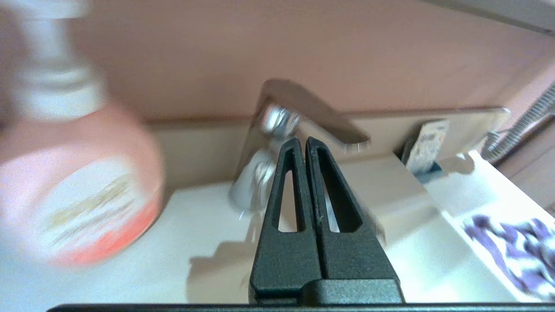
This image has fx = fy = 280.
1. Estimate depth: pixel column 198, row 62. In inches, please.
Approximately 10.0 in.
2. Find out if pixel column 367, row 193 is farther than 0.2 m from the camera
Yes.
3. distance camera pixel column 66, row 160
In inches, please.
Depth: 6.9 in.
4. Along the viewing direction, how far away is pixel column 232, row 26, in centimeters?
It's roughly 24.2 cm from the lens.
